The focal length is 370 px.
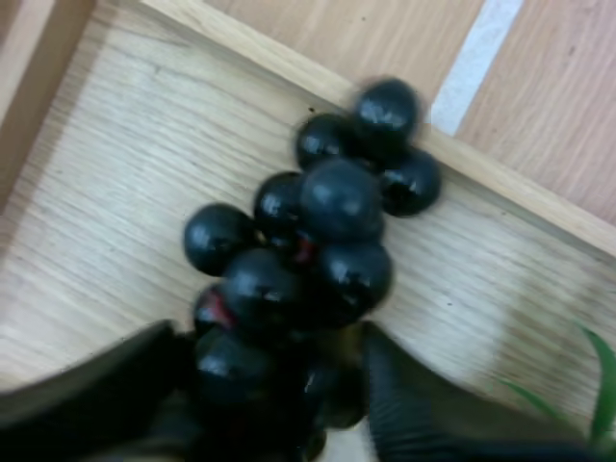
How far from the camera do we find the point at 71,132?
0.127m

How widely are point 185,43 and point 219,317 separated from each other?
0.091 meters

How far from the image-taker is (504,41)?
130 mm

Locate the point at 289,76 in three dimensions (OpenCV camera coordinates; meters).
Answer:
(-0.006, -0.047, 0.109)

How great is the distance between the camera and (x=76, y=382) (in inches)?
2.97

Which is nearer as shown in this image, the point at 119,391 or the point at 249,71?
the point at 119,391

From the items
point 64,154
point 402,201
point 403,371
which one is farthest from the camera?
point 64,154

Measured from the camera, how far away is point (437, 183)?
106mm

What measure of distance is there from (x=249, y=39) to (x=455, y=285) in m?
0.104

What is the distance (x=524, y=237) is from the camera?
12.8 cm

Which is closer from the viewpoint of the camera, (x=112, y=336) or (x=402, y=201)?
(x=402, y=201)

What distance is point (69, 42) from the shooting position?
12.0 cm

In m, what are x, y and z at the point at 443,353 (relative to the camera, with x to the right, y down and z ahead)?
(0.047, 0.042, 0.132)

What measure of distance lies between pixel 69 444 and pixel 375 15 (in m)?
0.148

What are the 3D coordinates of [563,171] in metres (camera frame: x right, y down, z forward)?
(0.092, -0.023, 0.134)

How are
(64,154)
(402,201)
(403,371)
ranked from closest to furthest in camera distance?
(403,371) < (402,201) < (64,154)

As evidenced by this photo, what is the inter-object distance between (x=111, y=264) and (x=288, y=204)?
0.248ft

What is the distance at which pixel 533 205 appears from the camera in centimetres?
11.2

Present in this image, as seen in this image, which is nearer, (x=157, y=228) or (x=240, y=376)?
(x=240, y=376)

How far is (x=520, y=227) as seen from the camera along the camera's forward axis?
12.7 cm

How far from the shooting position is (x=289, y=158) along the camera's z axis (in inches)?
4.97

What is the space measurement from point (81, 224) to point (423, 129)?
4.68 inches

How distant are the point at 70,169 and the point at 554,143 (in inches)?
6.73
